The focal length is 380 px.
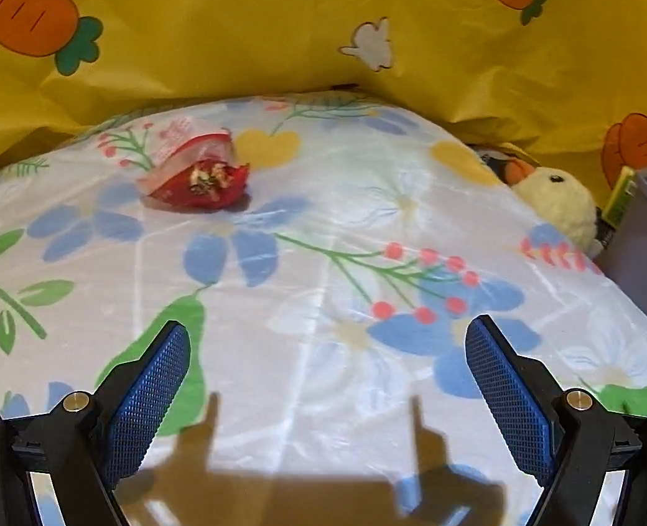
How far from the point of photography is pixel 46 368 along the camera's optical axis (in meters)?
0.16

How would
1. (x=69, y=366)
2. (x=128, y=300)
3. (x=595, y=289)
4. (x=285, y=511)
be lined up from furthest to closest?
(x=595, y=289) → (x=128, y=300) → (x=69, y=366) → (x=285, y=511)

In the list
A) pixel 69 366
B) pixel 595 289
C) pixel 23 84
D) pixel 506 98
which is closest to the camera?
pixel 69 366

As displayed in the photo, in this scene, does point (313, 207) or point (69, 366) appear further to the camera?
point (313, 207)

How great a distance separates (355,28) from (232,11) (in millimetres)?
110

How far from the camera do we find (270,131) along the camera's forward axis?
323 millimetres

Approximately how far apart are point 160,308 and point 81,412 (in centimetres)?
14.2

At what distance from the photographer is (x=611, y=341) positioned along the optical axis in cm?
20.0

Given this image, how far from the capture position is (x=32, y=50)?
0.810ft

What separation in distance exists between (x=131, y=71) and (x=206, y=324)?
27.3 cm

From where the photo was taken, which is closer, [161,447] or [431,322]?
[161,447]

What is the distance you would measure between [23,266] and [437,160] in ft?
1.13

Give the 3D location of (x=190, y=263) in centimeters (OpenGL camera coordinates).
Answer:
(-8.4, -0.1, -23.0)

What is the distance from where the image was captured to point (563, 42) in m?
0.42

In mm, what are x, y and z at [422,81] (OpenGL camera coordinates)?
(116, 209, -393)

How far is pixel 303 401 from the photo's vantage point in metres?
0.17

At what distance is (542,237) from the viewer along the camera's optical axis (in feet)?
0.89

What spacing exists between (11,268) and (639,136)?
720 millimetres

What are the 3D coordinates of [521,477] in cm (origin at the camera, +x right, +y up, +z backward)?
(9.5, -10.7, -14.5)

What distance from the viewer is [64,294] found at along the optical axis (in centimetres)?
20.0

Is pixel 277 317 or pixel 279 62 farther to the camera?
pixel 279 62

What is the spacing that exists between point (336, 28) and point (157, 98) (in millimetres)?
191

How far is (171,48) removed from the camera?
0.29 meters
